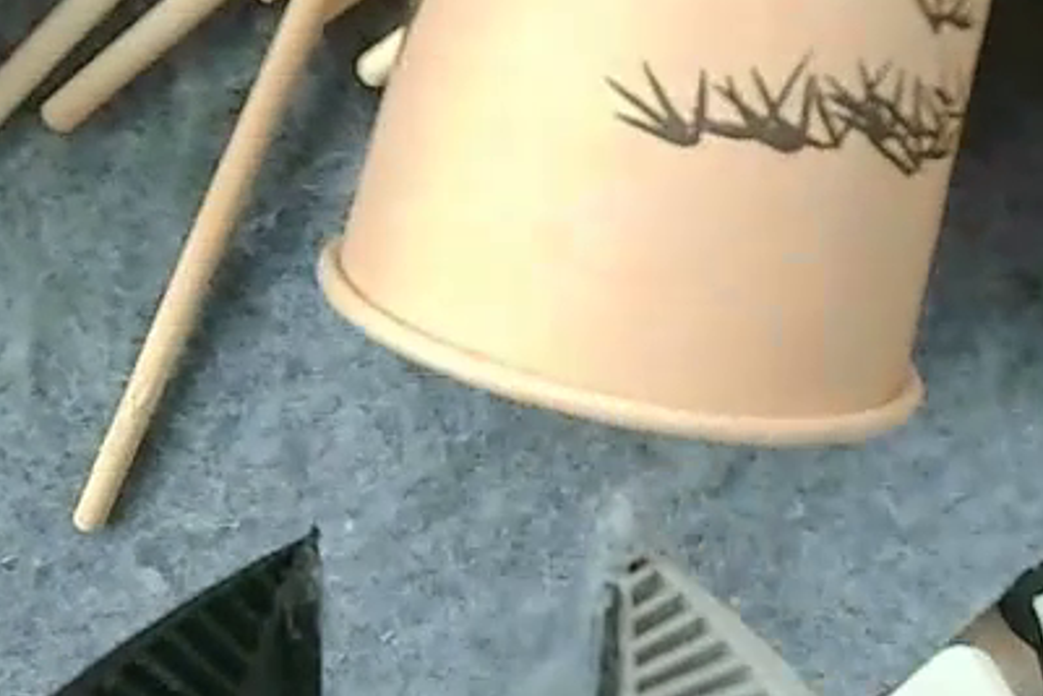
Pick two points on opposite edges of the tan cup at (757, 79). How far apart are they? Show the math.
Physical size: about 5.6 cm
Endpoints: (417, 14), (960, 119)
Size in pixels = sqrt((960 - 417)^2 + (119 - 14)^2) = 553 px
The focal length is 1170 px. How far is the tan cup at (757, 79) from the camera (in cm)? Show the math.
Depth = focal length * physical size / size in pixels = 1170 * 5.6 / 553 = 11.8 cm
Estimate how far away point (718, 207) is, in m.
0.11
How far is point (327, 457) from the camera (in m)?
0.20
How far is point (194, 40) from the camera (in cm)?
18.3
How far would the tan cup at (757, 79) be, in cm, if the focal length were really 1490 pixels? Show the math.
Depth = focal length * physical size / size in pixels = 1490 * 5.6 / 553 = 15.1 cm
